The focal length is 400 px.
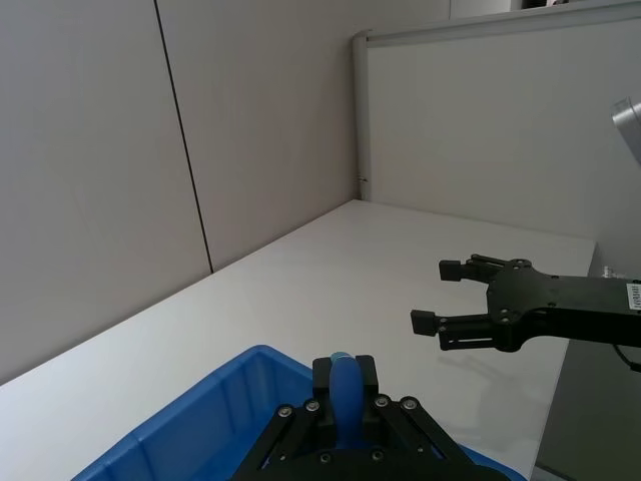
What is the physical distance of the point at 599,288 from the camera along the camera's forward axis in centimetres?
25.8

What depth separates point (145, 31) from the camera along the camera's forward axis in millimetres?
493

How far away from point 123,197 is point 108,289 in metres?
0.122

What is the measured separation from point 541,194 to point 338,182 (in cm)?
40.0

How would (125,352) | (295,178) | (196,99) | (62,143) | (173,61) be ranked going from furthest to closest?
1. (295,178)
2. (196,99)
3. (173,61)
4. (125,352)
5. (62,143)

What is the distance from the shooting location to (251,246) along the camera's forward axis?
71.4cm

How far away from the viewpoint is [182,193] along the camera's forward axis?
0.578 metres

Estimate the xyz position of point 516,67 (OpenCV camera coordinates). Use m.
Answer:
(0.314, -0.270, 0.633)

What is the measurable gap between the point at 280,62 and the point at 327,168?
240 mm

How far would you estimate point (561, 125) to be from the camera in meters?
0.626

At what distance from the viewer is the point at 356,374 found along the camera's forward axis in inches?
6.18

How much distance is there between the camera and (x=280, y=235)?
30.39 inches

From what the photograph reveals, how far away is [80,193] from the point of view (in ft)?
1.533

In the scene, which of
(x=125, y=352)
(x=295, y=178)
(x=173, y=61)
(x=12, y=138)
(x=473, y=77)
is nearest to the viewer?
(x=12, y=138)

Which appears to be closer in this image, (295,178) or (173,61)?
(173,61)

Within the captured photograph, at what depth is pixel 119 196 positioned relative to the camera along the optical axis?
0.505 m

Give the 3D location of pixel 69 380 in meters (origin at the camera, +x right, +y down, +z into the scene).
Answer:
(-0.282, 0.163, 0.437)

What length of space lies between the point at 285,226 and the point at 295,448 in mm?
652

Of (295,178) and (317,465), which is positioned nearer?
(317,465)

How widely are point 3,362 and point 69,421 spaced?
12.5 centimetres

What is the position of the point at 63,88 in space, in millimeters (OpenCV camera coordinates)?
(-287, -162, 434)

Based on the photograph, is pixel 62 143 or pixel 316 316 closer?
pixel 62 143

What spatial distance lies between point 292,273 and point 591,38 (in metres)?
0.559
